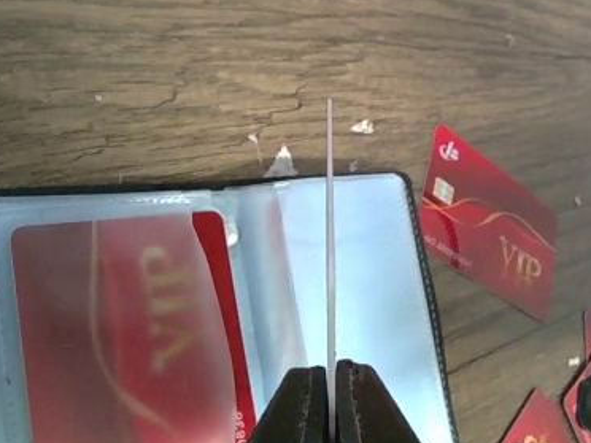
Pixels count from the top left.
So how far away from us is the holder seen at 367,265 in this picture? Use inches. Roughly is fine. I'd estimate 8 inches.
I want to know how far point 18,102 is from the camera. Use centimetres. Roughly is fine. Approximately 15 centimetres.
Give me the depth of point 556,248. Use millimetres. That's 281 millimetres.
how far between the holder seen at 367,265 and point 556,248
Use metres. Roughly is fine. It comes to 0.13 metres.
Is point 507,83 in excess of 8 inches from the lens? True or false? True.
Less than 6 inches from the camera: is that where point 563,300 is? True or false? False.
